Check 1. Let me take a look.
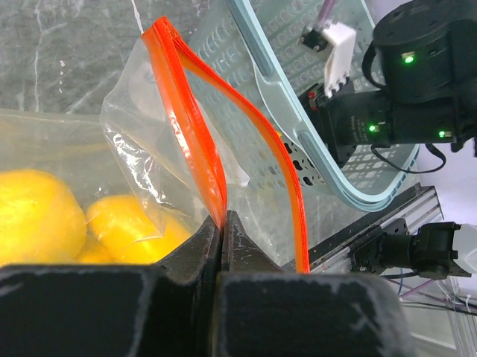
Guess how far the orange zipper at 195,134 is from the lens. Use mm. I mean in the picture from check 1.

approx. 113 millimeters

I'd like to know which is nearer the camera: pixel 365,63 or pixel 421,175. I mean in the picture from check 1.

pixel 365,63

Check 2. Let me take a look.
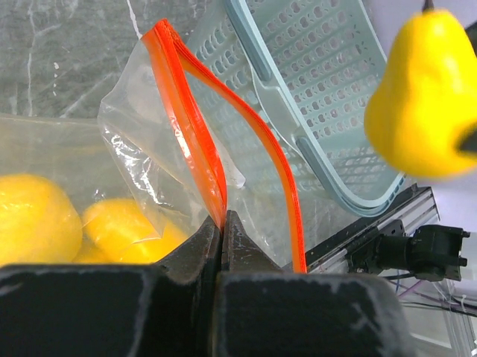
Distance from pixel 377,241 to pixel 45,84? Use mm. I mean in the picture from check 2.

approx. 582 millimeters

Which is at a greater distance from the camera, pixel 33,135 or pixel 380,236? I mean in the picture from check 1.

pixel 380,236

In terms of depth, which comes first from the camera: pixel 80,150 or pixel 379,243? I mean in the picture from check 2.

pixel 80,150

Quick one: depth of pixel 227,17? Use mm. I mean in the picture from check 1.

approx. 261 millimeters

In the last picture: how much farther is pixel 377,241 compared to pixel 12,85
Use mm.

approx. 284 millimeters

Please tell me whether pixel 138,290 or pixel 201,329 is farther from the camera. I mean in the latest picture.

pixel 201,329

